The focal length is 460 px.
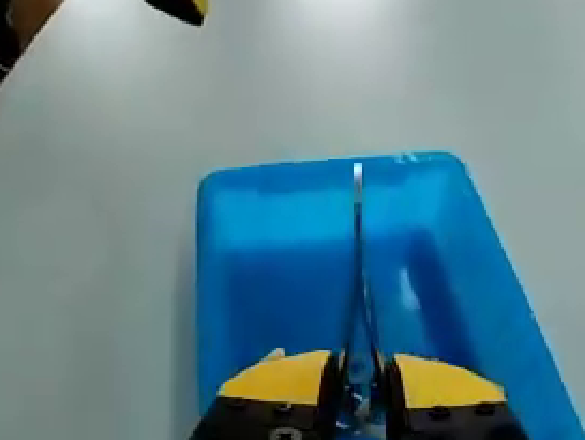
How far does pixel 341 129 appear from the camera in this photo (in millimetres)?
294

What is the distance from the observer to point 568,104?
1.015ft

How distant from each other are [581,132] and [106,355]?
1.135 feet

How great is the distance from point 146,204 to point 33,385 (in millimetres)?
123

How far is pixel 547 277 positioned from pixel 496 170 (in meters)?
0.083

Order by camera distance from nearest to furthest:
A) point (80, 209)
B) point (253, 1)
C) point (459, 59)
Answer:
point (80, 209) → point (459, 59) → point (253, 1)

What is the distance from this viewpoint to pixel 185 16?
17.4cm

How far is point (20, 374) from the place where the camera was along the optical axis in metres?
0.189

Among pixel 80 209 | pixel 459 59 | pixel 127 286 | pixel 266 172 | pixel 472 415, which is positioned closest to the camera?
pixel 472 415

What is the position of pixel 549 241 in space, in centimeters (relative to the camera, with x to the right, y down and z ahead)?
(14.6, 1.6, 23.0)

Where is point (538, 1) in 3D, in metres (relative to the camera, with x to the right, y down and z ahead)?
(0.293, -0.259, 0.439)

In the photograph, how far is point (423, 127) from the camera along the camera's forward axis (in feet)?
0.962

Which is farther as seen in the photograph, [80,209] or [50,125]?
[50,125]

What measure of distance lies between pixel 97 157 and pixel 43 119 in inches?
3.07

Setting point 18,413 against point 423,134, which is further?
point 423,134

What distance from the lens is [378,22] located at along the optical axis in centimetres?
38.9

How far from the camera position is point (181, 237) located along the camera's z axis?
242mm

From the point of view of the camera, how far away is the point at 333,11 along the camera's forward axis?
15.98 inches

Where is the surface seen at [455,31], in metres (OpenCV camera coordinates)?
(0.153, -0.178, 0.383)

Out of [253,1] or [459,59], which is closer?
[459,59]

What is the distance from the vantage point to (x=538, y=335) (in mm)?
141

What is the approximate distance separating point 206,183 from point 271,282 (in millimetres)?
59
